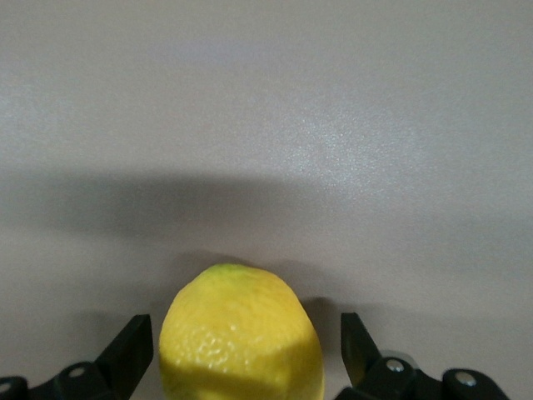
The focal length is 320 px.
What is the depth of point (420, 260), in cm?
15.7
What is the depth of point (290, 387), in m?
0.111
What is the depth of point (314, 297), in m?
0.159
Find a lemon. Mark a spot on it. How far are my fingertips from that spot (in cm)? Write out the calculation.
Where the fingertips would meet: at (247, 318), depth ≈ 16.4 cm
Lemon: at (239, 339), depth ≈ 10.8 cm
Ahead = object depth - fingertip depth = 10.8 - 16.4 = -5.6 cm
Right of the fingertips ≈ 0.1 cm
Down from the fingertips ≈ -1.3 cm
Straight-line distance = √(ahead² + right² + down²) = √((-5.6)² + 0.1² + (-1.3)²) = 5.7 cm
